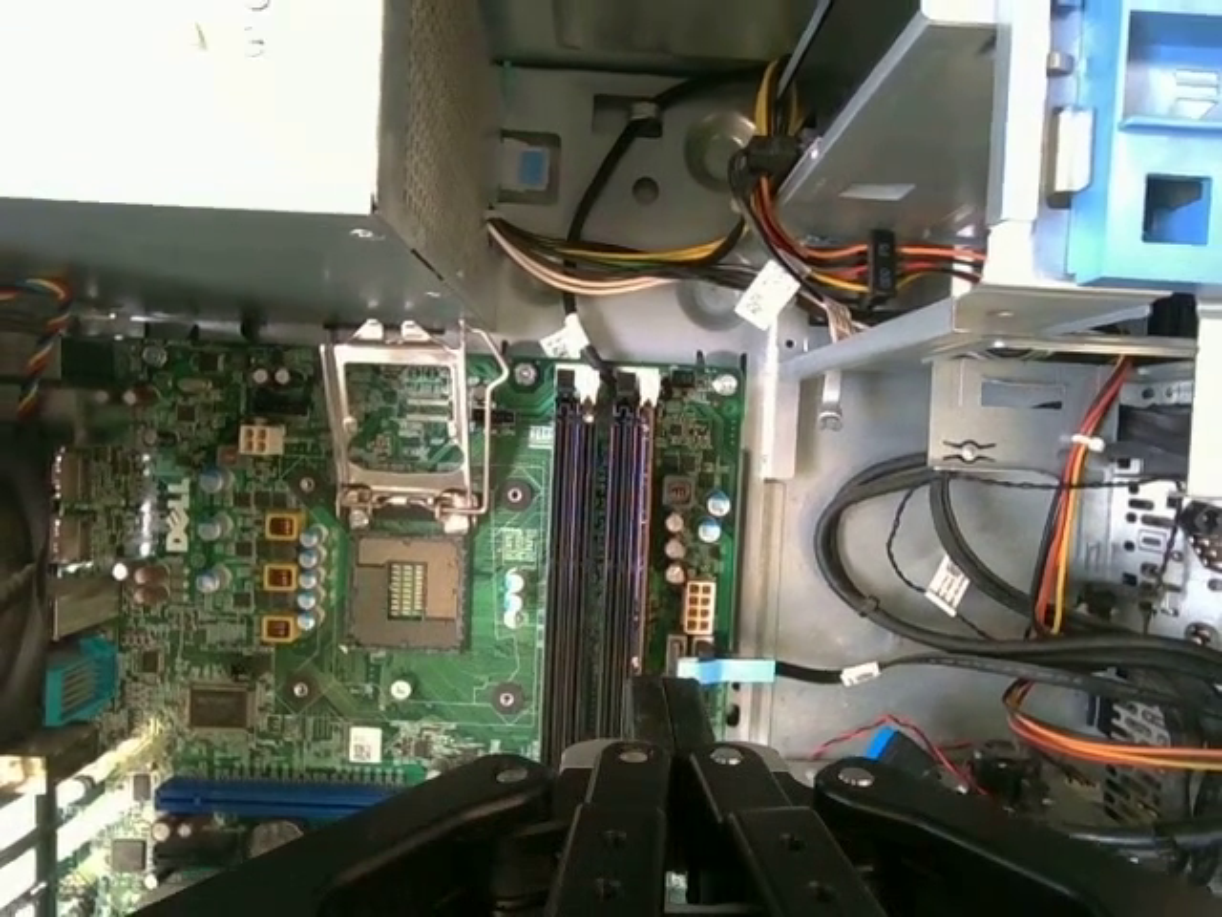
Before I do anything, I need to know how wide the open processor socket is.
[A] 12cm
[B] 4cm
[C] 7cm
B

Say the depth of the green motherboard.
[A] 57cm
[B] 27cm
B

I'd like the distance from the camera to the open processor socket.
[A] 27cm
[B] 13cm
A

